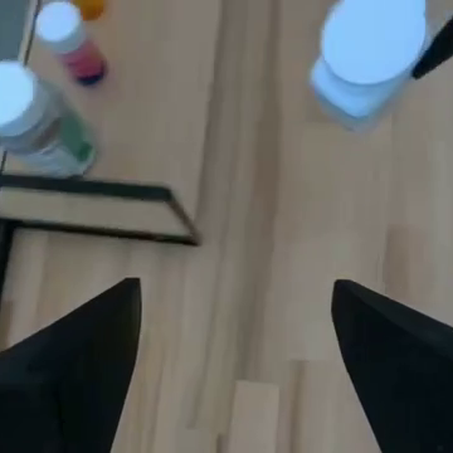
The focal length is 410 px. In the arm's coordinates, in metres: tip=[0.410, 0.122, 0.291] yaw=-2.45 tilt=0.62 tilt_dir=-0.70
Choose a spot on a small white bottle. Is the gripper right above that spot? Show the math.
Small white bottle: at (375, 37)
Spot straight below the gripper: (256, 329)
Offset right in the image ≈ 0.053 m
Offset up in the image ≈ 0.106 m
Image right, in the arm's axes = (cos(yaw), sin(yaw)) = (cos(-2.45), sin(-2.45)) = (-0.770, -0.638)
Image up, in the arm's axes = (-sin(yaw), cos(yaw)) = (0.638, -0.770)
Move = offset right * image right + offset up * image up = 0.053 * (-0.770, -0.638) + 0.106 * (0.638, -0.770) = (0.027, -0.115) m
New position = tip + move = (0.410, 0.122) + (0.027, -0.115) = (0.437, 0.007) m
Length of the move = sqrt(0.027^2 + (-0.115)^2) = 0.118 m
Lined up (within 0.02 m)? 0.118 >= 0.02, so no
